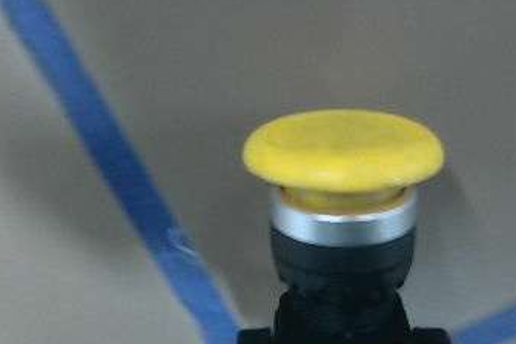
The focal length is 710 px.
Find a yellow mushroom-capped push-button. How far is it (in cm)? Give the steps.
Position in the image: (341, 149)
Edge pixels: (243, 152), (443, 152)
Size in pixels = 443 − 243 = 200 px
Actual size ≈ 4.1 cm
Depth = focal length × actual size ÷ size in pixels = 710 × 4.1 ÷ 200 = 14.6 cm
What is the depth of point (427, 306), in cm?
20.8
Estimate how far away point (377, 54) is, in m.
0.18
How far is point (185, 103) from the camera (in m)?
0.18
